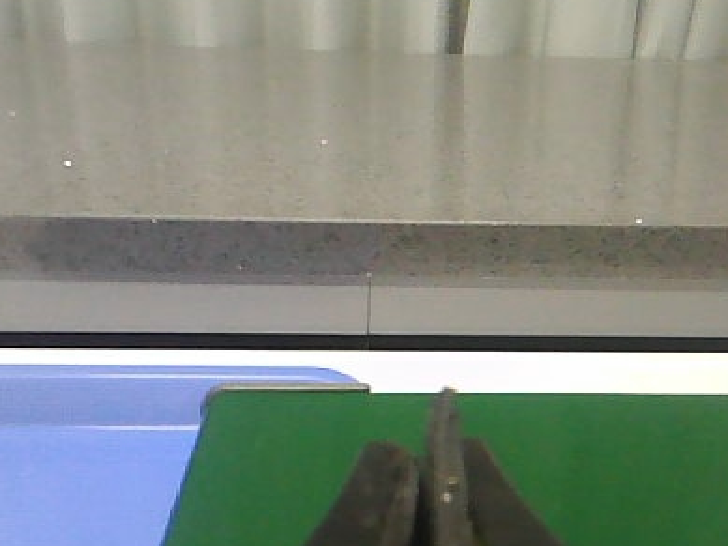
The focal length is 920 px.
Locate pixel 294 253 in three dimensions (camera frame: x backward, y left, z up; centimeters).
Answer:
(-59.8, 4.5, 1.3)

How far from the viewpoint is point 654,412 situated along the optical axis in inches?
16.70

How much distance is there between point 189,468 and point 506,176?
0.379 metres

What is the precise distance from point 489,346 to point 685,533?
0.959ft

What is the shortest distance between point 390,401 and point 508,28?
0.858 m

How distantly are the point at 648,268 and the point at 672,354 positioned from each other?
67 millimetres

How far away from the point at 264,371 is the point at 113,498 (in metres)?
0.109

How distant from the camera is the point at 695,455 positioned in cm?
39.2

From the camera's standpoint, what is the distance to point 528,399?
43.6 cm

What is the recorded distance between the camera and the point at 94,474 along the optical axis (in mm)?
490

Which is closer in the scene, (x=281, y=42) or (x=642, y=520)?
(x=642, y=520)

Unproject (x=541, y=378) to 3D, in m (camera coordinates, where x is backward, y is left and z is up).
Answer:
(-0.587, -0.115, -0.069)

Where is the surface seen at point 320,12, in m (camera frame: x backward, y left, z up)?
(-1.173, 0.053, 0.329)

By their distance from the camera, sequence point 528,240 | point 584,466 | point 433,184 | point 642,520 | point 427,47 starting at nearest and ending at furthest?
point 642,520 → point 584,466 → point 528,240 → point 433,184 → point 427,47

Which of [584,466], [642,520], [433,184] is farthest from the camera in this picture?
[433,184]

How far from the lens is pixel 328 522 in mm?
90

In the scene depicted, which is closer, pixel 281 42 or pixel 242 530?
pixel 242 530

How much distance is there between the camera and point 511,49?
1.190 m

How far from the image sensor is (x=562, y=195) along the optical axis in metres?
0.644

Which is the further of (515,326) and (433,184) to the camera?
(433,184)

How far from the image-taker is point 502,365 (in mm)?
605

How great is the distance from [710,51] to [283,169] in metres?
0.738

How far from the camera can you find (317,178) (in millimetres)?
673
